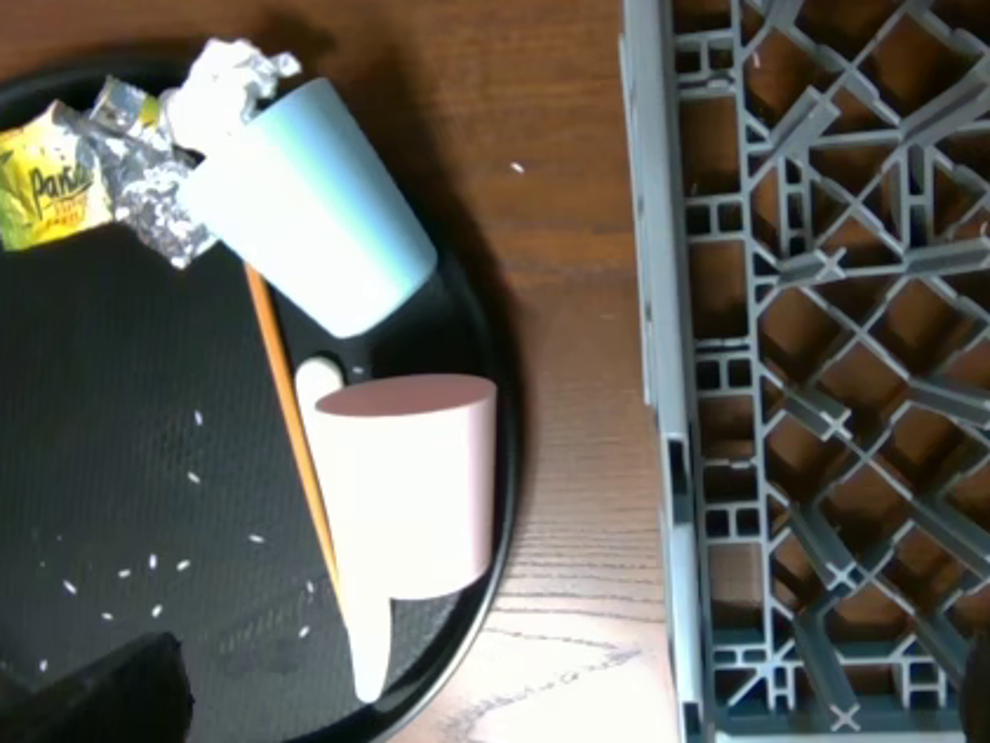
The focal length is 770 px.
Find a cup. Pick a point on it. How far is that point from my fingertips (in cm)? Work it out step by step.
Where the fingertips would meet: at (572, 695), depth ≈ 9.5 cm
Cup: at (295, 196), depth ≈ 29.4 cm
Ahead = object depth − fingertip depth = 29.4 − 9.5 = 19.9 cm
Right of the fingertips ≈ -10.8 cm
Down from the fingertips ≈ -12.0 cm
Total distance = √(ahead² + right² + down²) = √(19.9² + (-10.8)² + (-12.0)²) = 25.6 cm
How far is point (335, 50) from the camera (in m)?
0.350
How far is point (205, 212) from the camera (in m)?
0.301
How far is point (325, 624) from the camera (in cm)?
38.7
